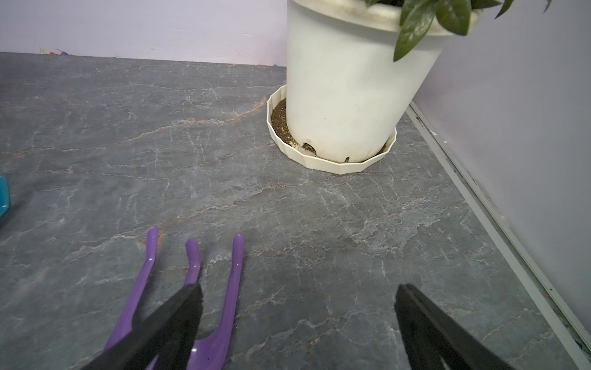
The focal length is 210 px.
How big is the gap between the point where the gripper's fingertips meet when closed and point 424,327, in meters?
0.05

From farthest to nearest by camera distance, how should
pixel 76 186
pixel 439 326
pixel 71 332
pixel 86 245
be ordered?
pixel 76 186
pixel 86 245
pixel 71 332
pixel 439 326

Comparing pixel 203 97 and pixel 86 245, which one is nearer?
pixel 86 245

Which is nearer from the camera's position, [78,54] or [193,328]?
[193,328]

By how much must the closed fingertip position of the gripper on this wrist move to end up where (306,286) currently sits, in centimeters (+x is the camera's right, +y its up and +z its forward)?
(0.7, -2.5, 6.2)

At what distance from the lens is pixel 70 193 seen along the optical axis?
0.19 metres

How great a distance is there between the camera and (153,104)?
10.74 inches

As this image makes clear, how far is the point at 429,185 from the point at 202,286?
0.24m

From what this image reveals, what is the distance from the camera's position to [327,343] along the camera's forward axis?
0.14 metres

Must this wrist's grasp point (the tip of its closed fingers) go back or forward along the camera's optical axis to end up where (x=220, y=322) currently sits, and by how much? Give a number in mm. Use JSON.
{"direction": "forward", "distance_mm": 41}

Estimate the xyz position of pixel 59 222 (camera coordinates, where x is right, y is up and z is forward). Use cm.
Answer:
(-19.4, -3.2, 17.0)

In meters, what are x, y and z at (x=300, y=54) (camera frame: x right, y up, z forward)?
(0.003, 0.093, 0.165)

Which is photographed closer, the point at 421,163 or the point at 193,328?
the point at 193,328

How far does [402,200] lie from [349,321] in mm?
123

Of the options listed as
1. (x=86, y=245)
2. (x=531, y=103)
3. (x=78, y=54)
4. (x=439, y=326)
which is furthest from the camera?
(x=78, y=54)

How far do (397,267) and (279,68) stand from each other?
34.2 centimetres

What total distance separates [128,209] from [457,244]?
0.30 metres

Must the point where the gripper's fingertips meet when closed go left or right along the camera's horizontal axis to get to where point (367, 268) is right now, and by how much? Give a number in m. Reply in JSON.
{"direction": "right", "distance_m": 0.058}

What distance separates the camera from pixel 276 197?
0.665 ft

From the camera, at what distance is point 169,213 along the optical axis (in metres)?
0.18

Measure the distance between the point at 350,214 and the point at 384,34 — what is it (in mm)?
134

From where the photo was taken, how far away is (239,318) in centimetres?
14.2

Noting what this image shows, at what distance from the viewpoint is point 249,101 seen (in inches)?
11.65

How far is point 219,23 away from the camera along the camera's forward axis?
324mm

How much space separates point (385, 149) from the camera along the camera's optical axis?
0.24 m

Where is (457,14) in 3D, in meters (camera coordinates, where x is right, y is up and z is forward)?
(0.076, 0.073, 0.097)

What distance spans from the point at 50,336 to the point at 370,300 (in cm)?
20.9
